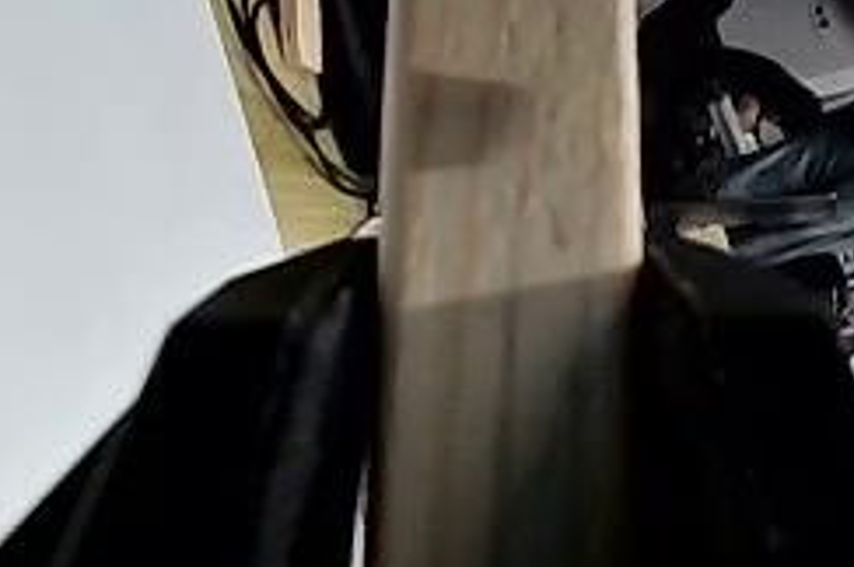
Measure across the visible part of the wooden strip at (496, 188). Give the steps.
True size ≈ 2.2 cm
Edge pixels: (383, 188), (638, 188)
Size in the image = 638 - 383 = 255 px
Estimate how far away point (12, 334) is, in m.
0.286
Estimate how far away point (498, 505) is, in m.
0.084
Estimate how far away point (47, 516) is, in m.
0.065
